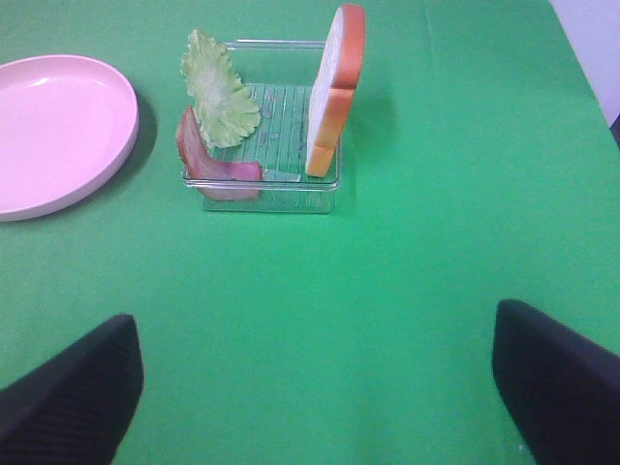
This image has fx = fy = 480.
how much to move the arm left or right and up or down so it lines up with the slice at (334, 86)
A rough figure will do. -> 2 centimetres right and 3 centimetres up
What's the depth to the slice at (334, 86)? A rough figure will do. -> 35 centimetres
